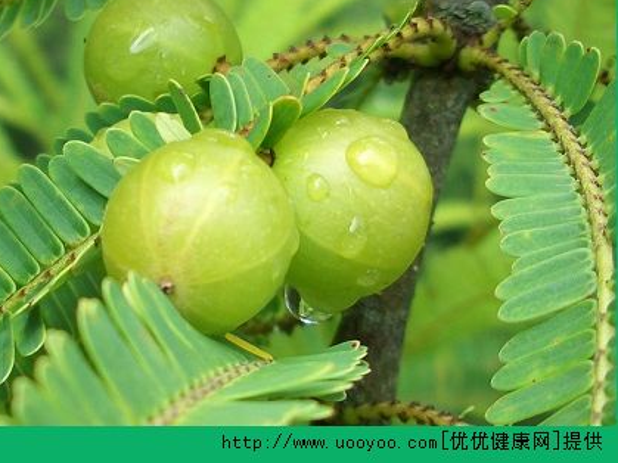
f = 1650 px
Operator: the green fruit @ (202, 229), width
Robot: 24 millimeters.
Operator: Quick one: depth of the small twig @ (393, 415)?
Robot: 252 millimeters.
